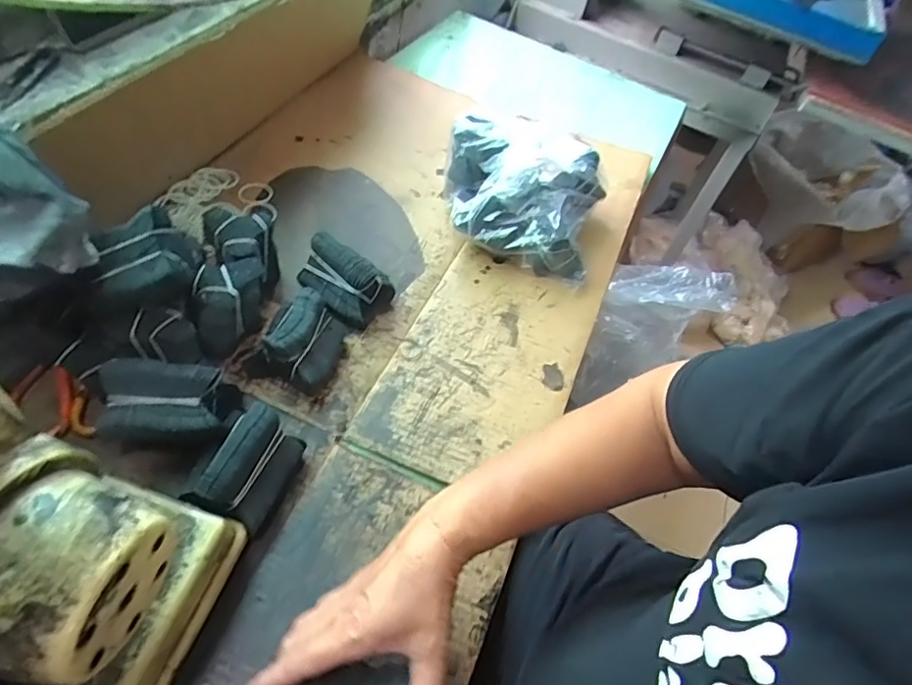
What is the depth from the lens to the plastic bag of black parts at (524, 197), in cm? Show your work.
Edge pixels: (448, 155), (604, 197)
Actual size parallel to the image plane: about 21.8 cm
Size in the image = sqrt((604 - 448)^2 + (197 - 155)^2) = 162 px
Focal length: about 550 px
Depth = focal length * actual size / size in the image = 550 * 21.8 / 162 = 74.0 cm
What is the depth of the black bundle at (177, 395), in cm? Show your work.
Edge pixels: (100, 388), (243, 398)
Actual size parallel to the image plane: about 12.9 cm
Size in the image = sqrt((243 - 100)^2 + (398 - 388)^2) = 143 px
Depth = focal length * actual size / size in the image = 550 * 12.9 / 143 = 49.6 cm
